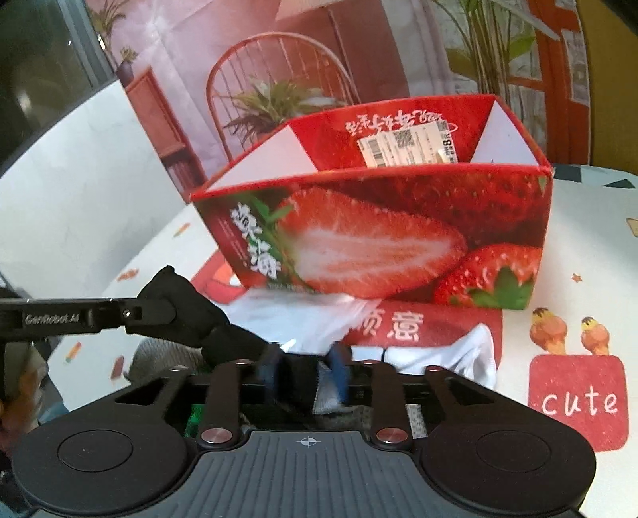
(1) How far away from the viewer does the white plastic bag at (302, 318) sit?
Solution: 0.276 m
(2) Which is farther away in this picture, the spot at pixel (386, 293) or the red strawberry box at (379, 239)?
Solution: The spot at pixel (386, 293)
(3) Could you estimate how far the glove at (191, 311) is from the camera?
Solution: 0.206 m
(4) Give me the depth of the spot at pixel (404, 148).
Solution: 0.358 m
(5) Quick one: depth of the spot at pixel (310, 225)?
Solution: 0.234 m
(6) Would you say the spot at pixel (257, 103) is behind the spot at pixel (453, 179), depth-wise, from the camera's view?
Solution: Yes
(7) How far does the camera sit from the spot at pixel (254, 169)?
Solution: 0.344 m
